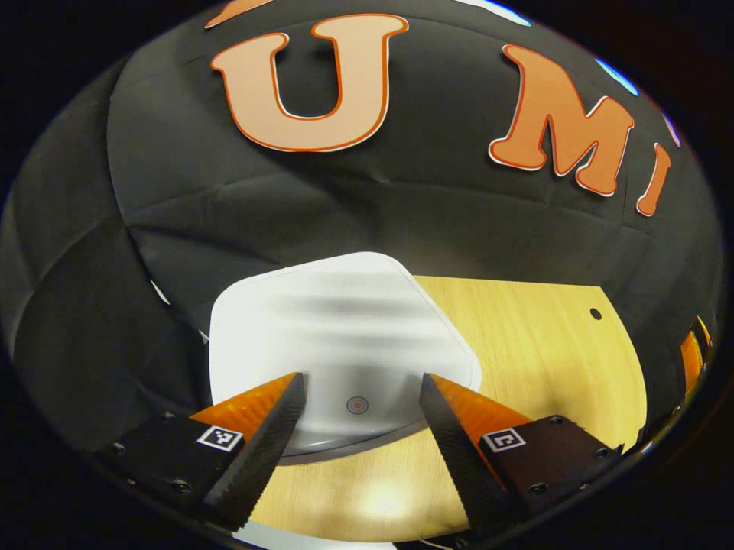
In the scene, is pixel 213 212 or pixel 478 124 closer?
pixel 478 124

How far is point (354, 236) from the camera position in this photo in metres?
0.57

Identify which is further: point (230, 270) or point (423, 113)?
point (230, 270)

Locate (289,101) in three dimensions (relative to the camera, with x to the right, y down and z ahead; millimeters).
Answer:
(-129, -341, 306)

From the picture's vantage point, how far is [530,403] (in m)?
0.36

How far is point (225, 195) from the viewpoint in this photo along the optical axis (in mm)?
467

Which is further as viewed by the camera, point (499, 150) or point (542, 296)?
point (542, 296)

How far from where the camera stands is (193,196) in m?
0.44

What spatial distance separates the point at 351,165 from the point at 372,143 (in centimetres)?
6.6

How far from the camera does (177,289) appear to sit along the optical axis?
1.804ft

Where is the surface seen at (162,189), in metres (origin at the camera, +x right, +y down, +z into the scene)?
(-0.494, -0.243, 0.405)

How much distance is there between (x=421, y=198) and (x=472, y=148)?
163mm

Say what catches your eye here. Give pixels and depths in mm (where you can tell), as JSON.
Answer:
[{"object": "desktop", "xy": [543, 344], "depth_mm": 488}, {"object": "garbage bin", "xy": [345, 344]}]

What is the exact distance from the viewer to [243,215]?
517mm

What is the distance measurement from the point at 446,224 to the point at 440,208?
0.166 feet

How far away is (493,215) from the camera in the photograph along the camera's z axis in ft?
1.59

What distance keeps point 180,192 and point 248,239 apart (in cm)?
23.7

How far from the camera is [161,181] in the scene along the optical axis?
0.39 metres
